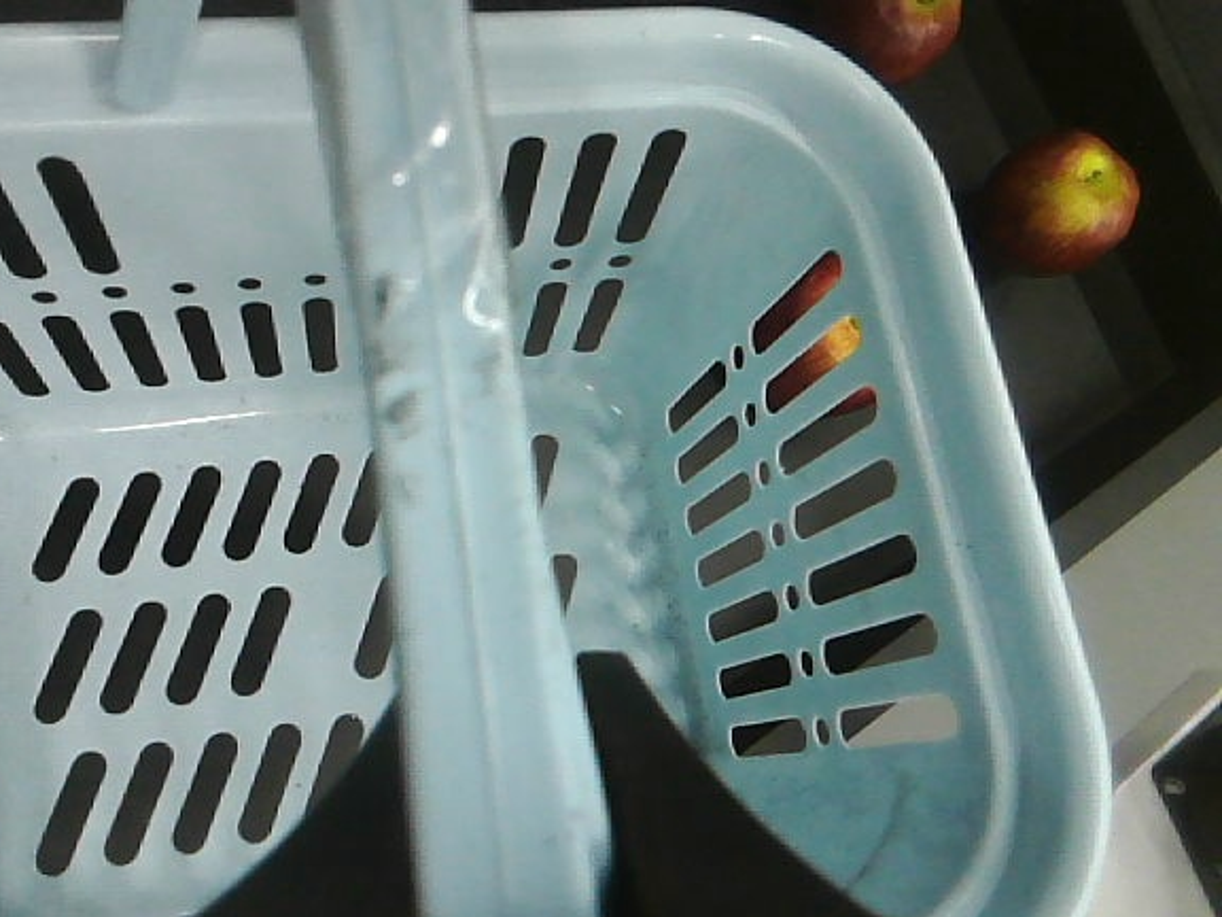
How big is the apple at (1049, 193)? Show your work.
Physical size ≈ 7.5 cm
Edges: (1016, 149), (1098, 258)
Size in pixels = √((1098 − 1016)² + (258 − 149)²) = 136 px
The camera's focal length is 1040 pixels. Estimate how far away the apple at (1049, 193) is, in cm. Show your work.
Depth = focal length × physical size / size in pixels = 1040 × 7.5 / 136 = 57.4 cm
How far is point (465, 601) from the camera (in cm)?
8.8
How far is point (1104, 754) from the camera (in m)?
0.20
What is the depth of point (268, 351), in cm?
31.0
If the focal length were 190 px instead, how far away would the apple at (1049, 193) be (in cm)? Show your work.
Depth = focal length × physical size / size in pixels = 190 × 7.5 / 136 = 10.5 cm
